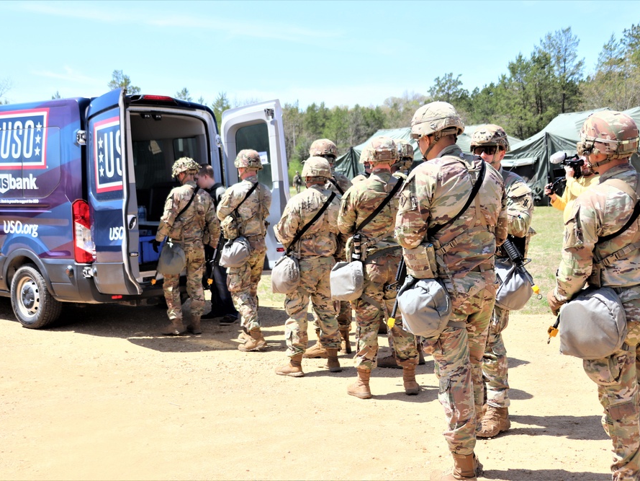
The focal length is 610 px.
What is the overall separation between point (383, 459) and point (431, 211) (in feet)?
5.13

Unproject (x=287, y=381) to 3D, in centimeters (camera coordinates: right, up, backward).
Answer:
(-29, -124, -534)

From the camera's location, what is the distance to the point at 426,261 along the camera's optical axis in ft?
10.8

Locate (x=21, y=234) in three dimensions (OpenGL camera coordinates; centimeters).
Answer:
(-334, 6, -679)

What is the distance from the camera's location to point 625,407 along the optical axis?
298 centimetres

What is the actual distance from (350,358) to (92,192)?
3.15m

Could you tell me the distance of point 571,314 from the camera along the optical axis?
117 inches

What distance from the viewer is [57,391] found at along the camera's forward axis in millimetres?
5013

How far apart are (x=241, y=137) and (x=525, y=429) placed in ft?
16.4

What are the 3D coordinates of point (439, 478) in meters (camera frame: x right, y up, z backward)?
(0.66, -1.32, -3.38)

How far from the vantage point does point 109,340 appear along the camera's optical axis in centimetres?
661

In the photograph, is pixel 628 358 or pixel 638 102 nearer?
pixel 628 358

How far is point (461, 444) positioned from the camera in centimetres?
329

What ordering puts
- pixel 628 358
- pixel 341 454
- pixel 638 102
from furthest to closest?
pixel 638 102
pixel 341 454
pixel 628 358

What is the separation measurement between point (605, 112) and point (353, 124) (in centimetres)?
4991

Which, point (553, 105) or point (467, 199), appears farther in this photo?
point (553, 105)

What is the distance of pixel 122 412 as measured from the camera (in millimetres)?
4546

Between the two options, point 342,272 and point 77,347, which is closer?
point 342,272

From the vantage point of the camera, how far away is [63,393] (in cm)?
496

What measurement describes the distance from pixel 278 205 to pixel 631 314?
4.78 meters

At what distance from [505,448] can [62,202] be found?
494 cm

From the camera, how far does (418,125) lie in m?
3.46

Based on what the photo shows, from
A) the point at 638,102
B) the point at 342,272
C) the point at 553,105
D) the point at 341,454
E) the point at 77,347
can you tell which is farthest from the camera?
the point at 553,105
